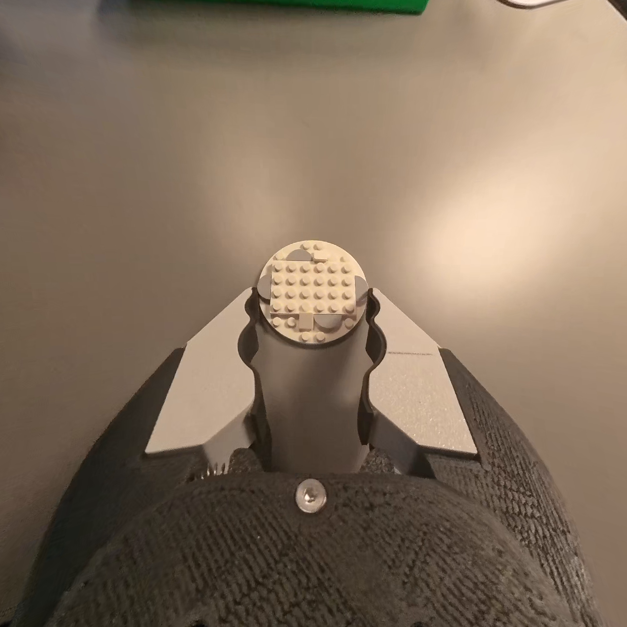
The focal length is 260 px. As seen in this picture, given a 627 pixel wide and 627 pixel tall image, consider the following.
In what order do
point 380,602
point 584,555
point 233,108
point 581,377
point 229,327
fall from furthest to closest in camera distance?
point 233,108, point 581,377, point 584,555, point 229,327, point 380,602

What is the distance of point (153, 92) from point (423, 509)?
0.286 meters

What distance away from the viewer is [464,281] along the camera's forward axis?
0.540ft

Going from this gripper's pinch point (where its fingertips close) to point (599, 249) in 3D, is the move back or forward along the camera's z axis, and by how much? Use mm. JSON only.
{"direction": "forward", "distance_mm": 24}

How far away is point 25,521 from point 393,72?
1.198 ft

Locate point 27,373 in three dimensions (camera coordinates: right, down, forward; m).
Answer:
(-0.147, 0.031, 0.136)

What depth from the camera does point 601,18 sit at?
0.835ft

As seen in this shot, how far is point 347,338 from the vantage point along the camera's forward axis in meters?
0.150

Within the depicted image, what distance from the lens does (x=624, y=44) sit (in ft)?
0.802

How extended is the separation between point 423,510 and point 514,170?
0.784 ft

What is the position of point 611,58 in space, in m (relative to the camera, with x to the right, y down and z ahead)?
(0.269, -0.230, 0.237)

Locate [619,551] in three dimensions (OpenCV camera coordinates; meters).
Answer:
(0.146, 0.114, 0.126)

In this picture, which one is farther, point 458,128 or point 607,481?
point 458,128

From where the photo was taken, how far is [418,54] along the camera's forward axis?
0.740 ft

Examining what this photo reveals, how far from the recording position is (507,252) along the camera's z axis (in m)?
0.172

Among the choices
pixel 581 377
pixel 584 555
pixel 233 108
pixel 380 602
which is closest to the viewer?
pixel 380 602

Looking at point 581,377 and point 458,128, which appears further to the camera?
point 458,128

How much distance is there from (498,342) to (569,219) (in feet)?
0.365

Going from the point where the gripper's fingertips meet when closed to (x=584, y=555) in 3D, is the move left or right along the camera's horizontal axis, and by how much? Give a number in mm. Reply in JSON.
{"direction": "right", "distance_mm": 129}

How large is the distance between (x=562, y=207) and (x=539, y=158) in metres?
0.044

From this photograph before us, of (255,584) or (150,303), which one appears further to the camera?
(150,303)

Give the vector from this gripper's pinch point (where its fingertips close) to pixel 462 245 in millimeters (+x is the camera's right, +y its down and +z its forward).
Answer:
(98, -31, 19)

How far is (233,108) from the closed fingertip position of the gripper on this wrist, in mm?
157

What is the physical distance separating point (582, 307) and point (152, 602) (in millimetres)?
232

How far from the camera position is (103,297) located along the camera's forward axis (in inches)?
5.89

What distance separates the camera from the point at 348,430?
0.446 ft

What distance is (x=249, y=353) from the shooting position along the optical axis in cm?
10.4
